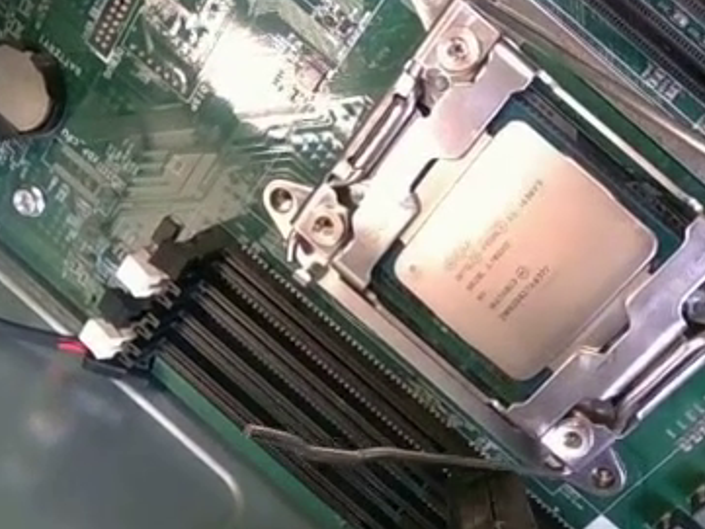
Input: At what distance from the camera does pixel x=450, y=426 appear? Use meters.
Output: It's 0.178 m away.
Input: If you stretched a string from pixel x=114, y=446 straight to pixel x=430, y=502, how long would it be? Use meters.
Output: That's roughly 0.076 m.
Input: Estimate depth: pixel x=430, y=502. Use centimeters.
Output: Approximately 18.2 cm.
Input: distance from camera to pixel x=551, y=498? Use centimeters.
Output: Estimated at 17.3 cm.
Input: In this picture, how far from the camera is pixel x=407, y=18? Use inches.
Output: Approximately 6.1 in.
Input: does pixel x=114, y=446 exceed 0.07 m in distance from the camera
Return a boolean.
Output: True
